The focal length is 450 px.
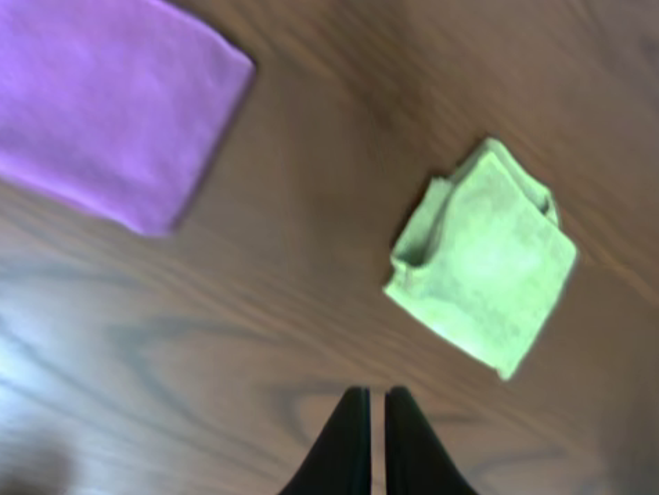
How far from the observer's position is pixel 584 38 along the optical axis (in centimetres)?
41.8

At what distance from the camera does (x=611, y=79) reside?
431mm

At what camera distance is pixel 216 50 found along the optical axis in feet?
0.903

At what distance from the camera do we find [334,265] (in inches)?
13.35

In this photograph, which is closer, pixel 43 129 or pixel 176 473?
pixel 43 129

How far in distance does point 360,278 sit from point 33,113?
0.224 metres

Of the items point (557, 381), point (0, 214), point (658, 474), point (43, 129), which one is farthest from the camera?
point (658, 474)

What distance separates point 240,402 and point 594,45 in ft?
1.510

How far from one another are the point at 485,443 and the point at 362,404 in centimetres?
35.9

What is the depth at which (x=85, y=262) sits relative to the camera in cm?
28.8

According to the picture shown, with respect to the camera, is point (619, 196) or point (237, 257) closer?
point (237, 257)

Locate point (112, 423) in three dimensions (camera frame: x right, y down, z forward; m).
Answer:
(-0.136, 0.111, 0.294)

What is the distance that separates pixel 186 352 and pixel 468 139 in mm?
277

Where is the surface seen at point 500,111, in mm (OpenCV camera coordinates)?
(152, -121, 386)

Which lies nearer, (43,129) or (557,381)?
(43,129)

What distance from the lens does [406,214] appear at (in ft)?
1.174

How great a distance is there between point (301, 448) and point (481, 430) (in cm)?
16.3

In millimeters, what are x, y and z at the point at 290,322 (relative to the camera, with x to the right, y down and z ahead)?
(-28, 54, 329)

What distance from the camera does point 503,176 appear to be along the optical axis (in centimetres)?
35.2

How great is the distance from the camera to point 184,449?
30.8cm

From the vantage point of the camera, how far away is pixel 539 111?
1.314ft

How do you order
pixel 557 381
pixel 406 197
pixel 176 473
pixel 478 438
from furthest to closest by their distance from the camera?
pixel 557 381 → pixel 478 438 → pixel 406 197 → pixel 176 473

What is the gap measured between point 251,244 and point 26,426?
6.65 inches
